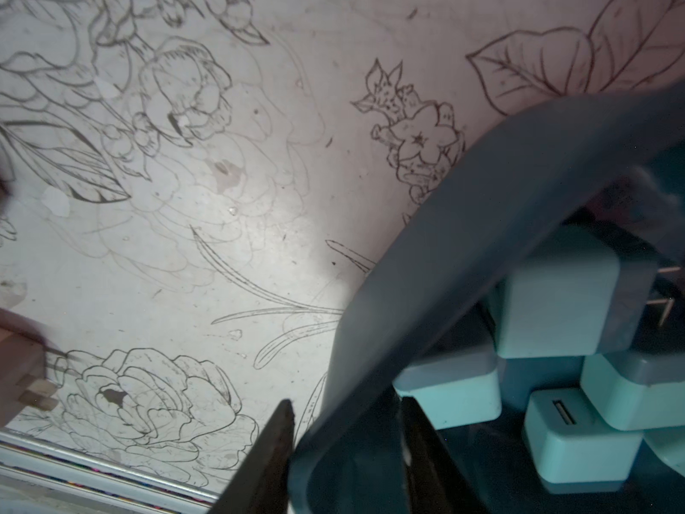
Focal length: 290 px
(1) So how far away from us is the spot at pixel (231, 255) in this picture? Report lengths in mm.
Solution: about 125 mm
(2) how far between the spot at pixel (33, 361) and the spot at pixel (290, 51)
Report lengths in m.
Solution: about 0.187 m
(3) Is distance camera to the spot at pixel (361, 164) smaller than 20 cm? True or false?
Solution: true
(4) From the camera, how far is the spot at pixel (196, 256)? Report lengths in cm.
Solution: about 12.6 cm
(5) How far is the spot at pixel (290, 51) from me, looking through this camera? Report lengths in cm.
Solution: about 9.0 cm
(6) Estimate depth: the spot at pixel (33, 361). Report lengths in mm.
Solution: about 150 mm
